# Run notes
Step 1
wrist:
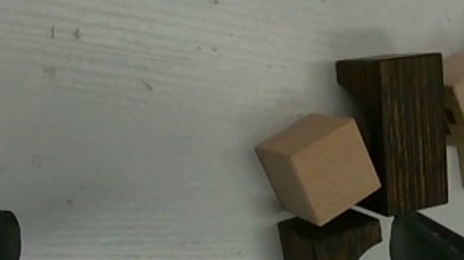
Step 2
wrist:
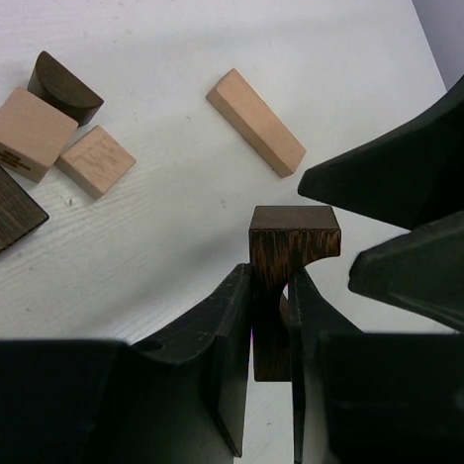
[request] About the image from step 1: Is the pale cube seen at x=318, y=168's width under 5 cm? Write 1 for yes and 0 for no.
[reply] 1
